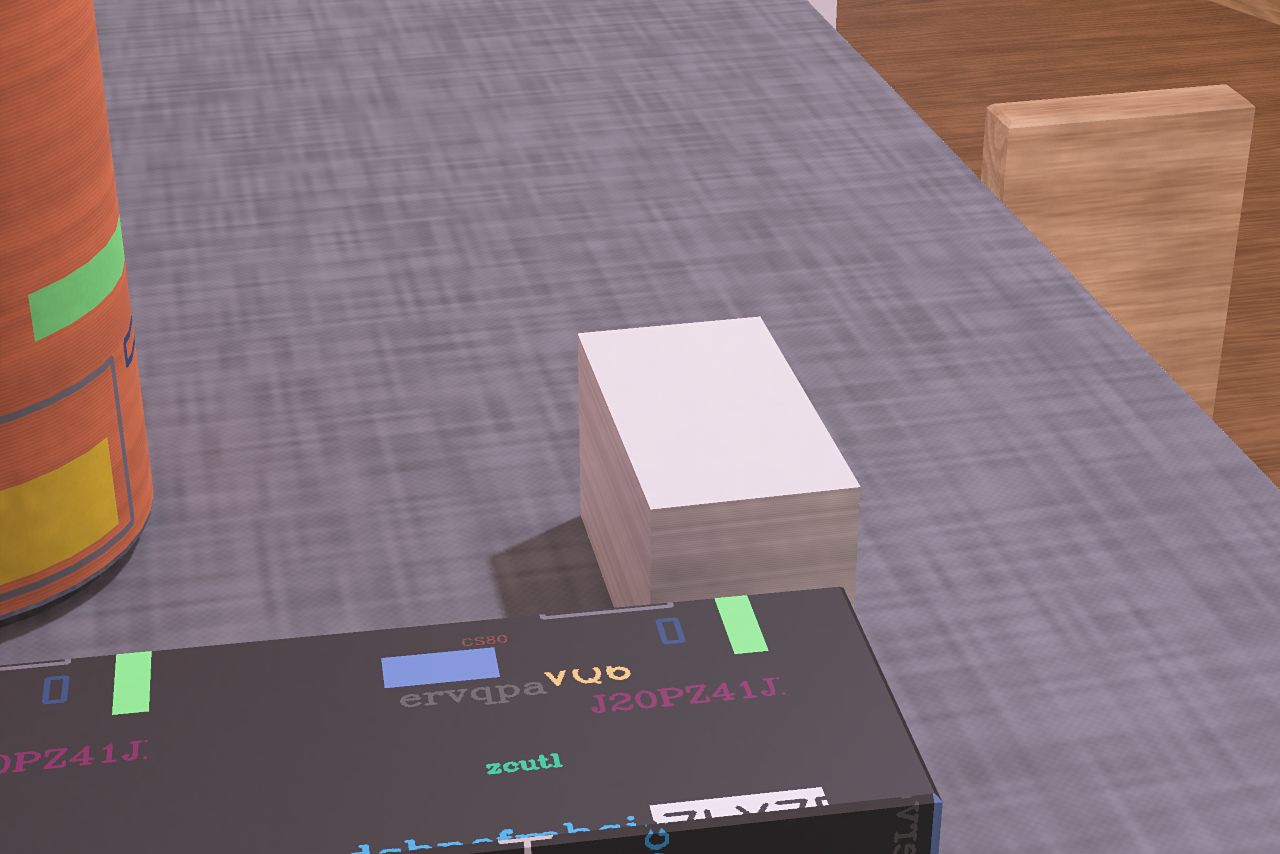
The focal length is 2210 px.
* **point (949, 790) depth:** 322 mm.
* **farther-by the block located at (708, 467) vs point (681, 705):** 56 mm.
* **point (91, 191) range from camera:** 346 mm.
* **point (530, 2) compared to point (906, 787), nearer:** Point (906, 787).
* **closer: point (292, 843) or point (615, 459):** Point (292, 843).
